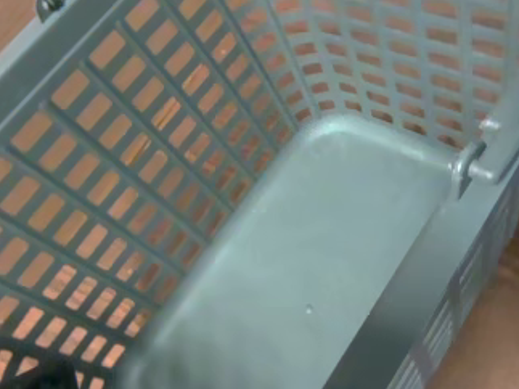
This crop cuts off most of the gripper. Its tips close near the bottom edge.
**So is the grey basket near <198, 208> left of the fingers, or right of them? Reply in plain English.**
Compared with the jaws, the grey basket near <198, 208> is off to the left.

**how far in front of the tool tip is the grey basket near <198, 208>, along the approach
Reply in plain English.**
Along where the gripper points, the separation between its tips and the grey basket near <198, 208> is 34.0 cm.

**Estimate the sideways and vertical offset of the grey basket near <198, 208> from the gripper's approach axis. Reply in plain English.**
To line the gripper up with the grey basket near <198, 208> in its own frame, it should move 11.0 cm left and 14.3 cm down.

